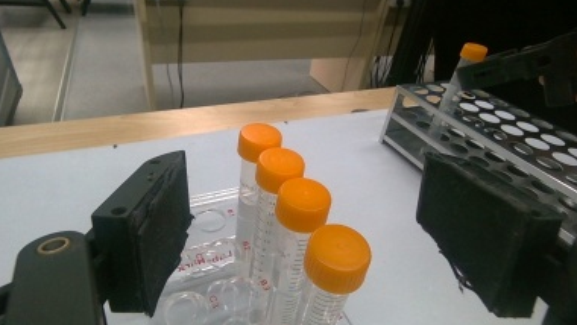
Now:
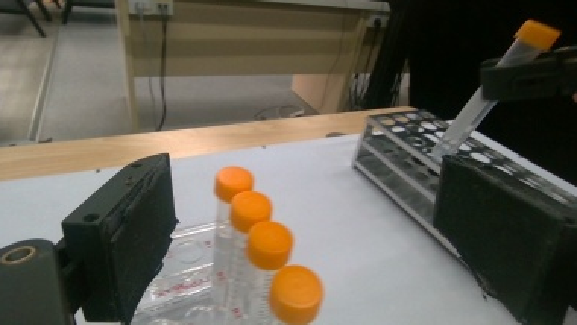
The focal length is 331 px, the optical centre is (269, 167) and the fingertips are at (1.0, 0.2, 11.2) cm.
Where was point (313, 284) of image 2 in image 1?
[358, 244]
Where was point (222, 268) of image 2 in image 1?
[247, 237]
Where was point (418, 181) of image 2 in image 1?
[455, 153]
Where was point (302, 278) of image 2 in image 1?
[345, 238]
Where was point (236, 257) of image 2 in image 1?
[263, 223]
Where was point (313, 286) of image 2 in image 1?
[358, 246]
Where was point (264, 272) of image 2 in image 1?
[298, 236]
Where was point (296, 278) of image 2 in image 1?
[338, 238]
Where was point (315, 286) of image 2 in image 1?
[360, 246]
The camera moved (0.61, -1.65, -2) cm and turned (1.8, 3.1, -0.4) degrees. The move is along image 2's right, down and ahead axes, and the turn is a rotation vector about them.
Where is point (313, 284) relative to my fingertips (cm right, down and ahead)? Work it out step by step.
In image 1: (358, 244)
Lens distortion: small
With the camera's turn undone = (358, 244) rotated by (-1.8, -3.1, 0.4) degrees = (339, 255)
Shift in y = 255 - 284 = -29 px
Pixels from centre = 255 - 167 = 88 px
Depth = (focal length × move down - pixels from centre × move ahead) / shift = (331 × (-1.65) - 88 × (-2)) / (-29) = (-546.15 - (-176)) / (-29) = -370.15 / (-29) = 12.8 cm
Right of the camera = (x - centre x) × depth / focal length = (313 - 269) × 12.8 / 331 = 1.7 cm
Down from the camera = (y - centre y) × depth / focal length = (284 - 167) × 12.8 / 331 = 4.5 cm
Offset = (right, down, depth) - fingertips = (1.7, 4.5, 12.8) - (1.0, 0.2, 11.2) = (0.7, 4.3, 1.6) cm
Would closing now pinch that exact spot? no
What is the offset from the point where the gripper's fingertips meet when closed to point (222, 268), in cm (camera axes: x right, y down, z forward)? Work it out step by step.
In image 1: (247, 237)
Lens distortion: small
With the camera's turn undone = (247, 237) rotated by (-1.8, -3.1, 0.4) degrees = (228, 248)
Shift in y = 248 - 268 = -20 px
Pixels from centre = 248 - 167 = 81 px
Depth = (focal length × move down - pixels from centre × move ahead) / shift = (331 × (-1.65) - 81 × (-2)) / (-20) = (-546.15 - (-162)) / (-20) = -384.15 / (-20) = 19.2 cm
Right of the camera = (x - centre x) × depth / focal length = (222 - 269) × 19.2 / 331 = -2.7 cm
Down from the camera = (y - centre y) × depth / focal length = (268 - 167) × 19.2 / 331 = 5.9 cm
Offset = (right, down, depth) - fingertips = (-2.7, 5.9, 19.2) - (1.0, 0.2, 11.2) = (-3.7, 5.7, 8.0) cm
Would closing now pinch that exact spot? no
